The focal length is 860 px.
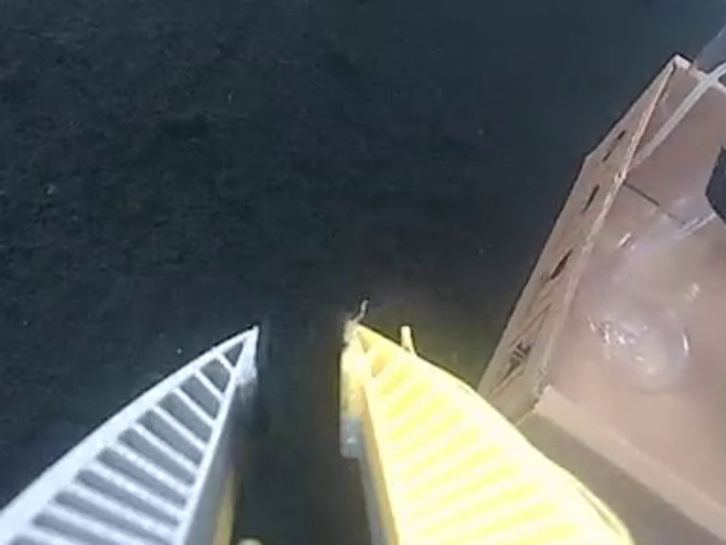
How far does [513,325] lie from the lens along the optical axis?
252 millimetres

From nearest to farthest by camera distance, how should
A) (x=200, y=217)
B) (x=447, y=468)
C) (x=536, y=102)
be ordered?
1. (x=447, y=468)
2. (x=200, y=217)
3. (x=536, y=102)

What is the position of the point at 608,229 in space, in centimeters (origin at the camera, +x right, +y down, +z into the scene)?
(8.3, -1.5, 29.0)

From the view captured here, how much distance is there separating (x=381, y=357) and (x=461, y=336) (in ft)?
0.403

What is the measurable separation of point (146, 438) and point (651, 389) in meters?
0.197

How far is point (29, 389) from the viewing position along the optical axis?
0.204 m

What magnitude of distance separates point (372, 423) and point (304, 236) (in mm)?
142

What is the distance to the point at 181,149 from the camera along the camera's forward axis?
0.258 metres

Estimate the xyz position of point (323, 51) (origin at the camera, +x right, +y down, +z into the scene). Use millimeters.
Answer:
(-14, -80, 304)

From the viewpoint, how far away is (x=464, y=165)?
11.70 inches

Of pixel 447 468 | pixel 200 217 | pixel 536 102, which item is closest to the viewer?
pixel 447 468

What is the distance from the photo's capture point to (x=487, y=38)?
1.126 ft

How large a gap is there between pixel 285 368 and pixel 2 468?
71mm

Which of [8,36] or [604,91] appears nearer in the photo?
[8,36]

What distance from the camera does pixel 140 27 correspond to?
0.280 meters

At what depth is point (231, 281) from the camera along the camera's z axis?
23.8 centimetres

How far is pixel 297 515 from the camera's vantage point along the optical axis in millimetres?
209

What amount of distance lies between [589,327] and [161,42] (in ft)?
0.547

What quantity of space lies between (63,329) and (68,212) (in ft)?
0.118

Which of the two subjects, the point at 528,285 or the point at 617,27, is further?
the point at 617,27

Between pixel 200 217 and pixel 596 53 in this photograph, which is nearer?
pixel 200 217

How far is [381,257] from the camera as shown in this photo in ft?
0.857

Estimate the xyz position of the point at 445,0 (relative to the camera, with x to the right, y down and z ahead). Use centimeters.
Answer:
(3.4, -11.2, 34.8)
